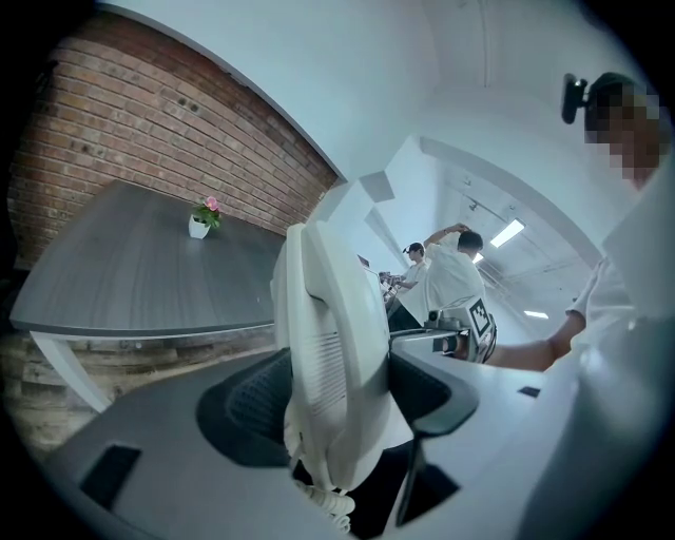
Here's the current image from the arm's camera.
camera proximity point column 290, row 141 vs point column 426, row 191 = point column 290, row 141
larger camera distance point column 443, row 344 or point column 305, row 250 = point column 443, row 344
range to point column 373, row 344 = 7.6 cm
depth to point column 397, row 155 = 100.4 cm
